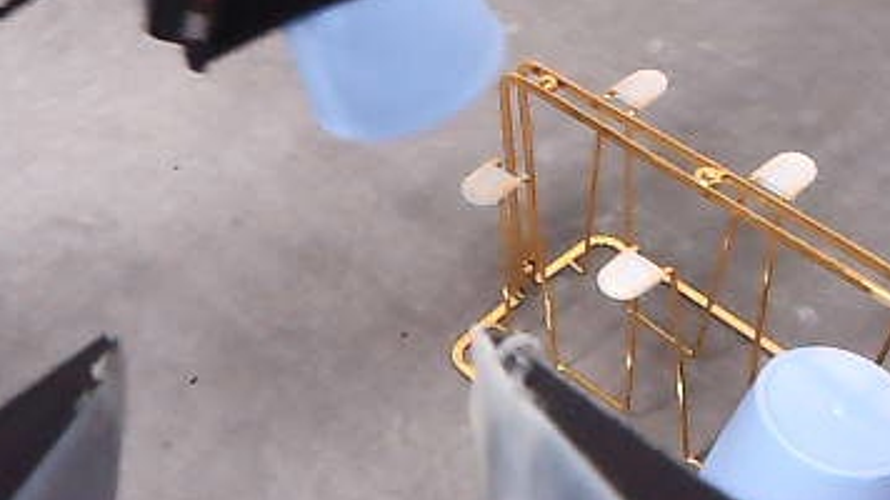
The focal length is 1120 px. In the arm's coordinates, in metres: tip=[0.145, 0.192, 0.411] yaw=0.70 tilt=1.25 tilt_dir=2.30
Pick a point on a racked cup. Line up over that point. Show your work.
Racked cup: at (811, 451)
Where the gripper would land: below the image
Error right in the image ≈ 0.149 m
Error up in the image ≈ 0.148 m
Image right, in the arm's axes = (cos(yaw), sin(yaw)) = (cos(0.70), sin(0.70)) = (0.765, 0.644)
Image up, in the arm's axes = (-sin(yaw), cos(yaw)) = (-0.644, 0.765)
Move = error right × image right + error up × image up = 0.149 × (0.765, 0.644) + 0.148 × (-0.644, 0.765) = (0.019, 0.209) m
New position = tip + move = (0.145, 0.192) + (0.019, 0.209) = (0.164, 0.401) m
Length of the move = √(0.019² + 0.209²) = 0.210 m
Lined up already (within 0.02 m)? 0.210 ≥ 0.02, so no
